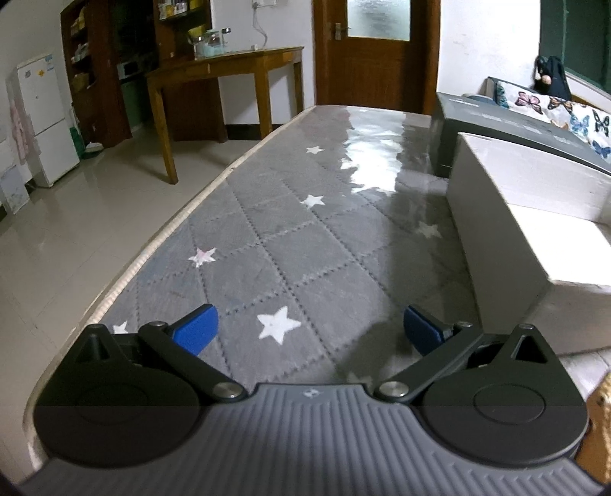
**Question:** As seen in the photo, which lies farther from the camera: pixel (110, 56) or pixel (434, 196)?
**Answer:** pixel (110, 56)

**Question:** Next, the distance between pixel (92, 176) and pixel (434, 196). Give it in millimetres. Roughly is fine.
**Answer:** around 2725 millimetres

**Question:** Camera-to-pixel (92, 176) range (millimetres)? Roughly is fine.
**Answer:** around 1945 millimetres

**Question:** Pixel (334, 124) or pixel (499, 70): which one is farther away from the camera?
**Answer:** pixel (499, 70)

